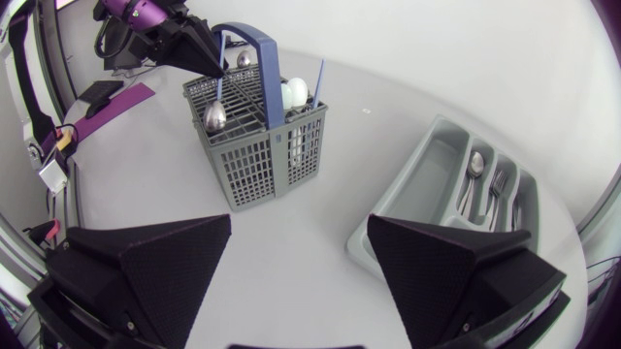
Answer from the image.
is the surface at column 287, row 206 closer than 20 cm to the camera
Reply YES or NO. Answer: NO
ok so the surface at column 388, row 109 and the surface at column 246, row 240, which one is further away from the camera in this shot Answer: the surface at column 388, row 109
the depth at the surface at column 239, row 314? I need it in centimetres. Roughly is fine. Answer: 19 cm
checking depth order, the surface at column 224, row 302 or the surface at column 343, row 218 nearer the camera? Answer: the surface at column 224, row 302
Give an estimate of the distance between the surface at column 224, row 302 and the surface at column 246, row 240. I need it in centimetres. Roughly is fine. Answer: 8 cm
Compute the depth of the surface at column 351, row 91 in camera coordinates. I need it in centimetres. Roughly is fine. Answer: 57 cm
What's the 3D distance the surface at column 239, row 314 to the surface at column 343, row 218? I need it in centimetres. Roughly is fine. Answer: 18 cm
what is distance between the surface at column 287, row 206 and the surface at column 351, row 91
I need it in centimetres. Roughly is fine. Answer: 41 cm
